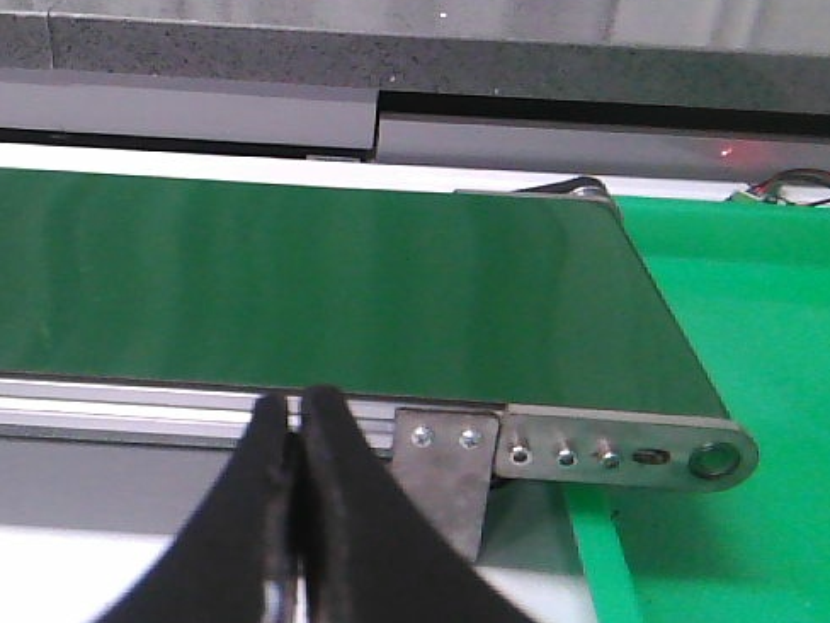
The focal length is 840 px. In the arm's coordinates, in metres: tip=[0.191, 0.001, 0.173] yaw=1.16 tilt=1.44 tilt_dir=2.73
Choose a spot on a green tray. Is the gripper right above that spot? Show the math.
Green tray: pixel (740, 351)
Where the gripper would land: below the picture
Gap right in the picture ~ 0.214 m
Gap up in the picture ~ 0.248 m
Picture right, in the arm's axes = (cos(yaw), sin(yaw)) = (cos(1.16), sin(1.16)) = (0.399, 0.917)
Picture up, in the arm's axes = (-sin(yaw), cos(yaw)) = (-0.917, 0.399)
Move = gap right * picture right + gap up * picture up = 0.214 * (0.399, 0.917) + 0.248 * (-0.917, 0.399) = (-0.142, 0.295) m
Target = tip + move = (0.191, 0.001) + (-0.142, 0.295) = (0.049, 0.296) m
Distance to move = sqrt((-0.142)**2 + 0.295**2) = 0.327 m
Lined up (within 0.02 m)? 0.327 >= 0.02, so no
